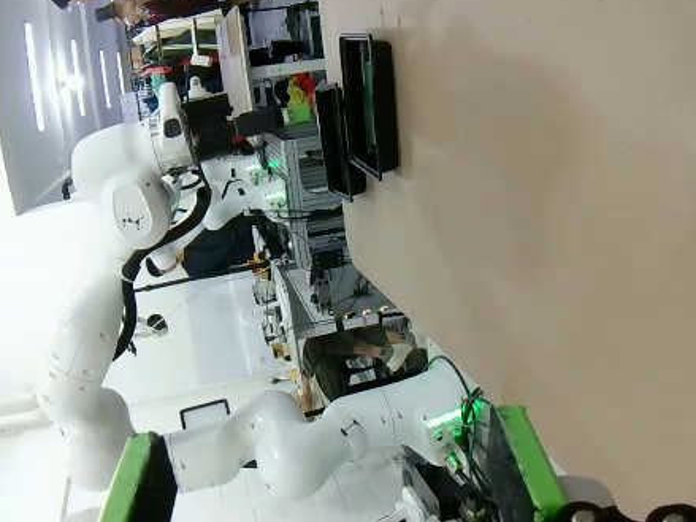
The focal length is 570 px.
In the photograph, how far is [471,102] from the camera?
20.36 inches

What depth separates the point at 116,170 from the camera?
28.67 inches

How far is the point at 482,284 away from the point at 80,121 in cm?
624.6

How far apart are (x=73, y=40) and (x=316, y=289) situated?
15.154ft

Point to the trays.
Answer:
[370,103]

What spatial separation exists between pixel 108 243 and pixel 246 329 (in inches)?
77.69

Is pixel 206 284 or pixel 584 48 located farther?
pixel 206 284

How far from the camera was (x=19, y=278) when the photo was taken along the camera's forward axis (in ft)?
13.304

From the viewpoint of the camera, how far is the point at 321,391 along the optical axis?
120.04 inches

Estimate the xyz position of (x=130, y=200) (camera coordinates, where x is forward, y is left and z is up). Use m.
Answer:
(0.739, 0.294, 0.083)

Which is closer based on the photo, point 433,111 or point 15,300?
point 433,111

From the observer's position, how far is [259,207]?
2766 millimetres

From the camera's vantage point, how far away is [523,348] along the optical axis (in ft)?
1.682

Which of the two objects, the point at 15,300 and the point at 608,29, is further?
the point at 15,300

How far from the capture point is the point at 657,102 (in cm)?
29.8

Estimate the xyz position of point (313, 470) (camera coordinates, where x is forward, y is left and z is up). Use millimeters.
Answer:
(919, 59, -351)

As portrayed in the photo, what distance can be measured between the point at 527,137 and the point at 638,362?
0.198 meters

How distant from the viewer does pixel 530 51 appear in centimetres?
41.0
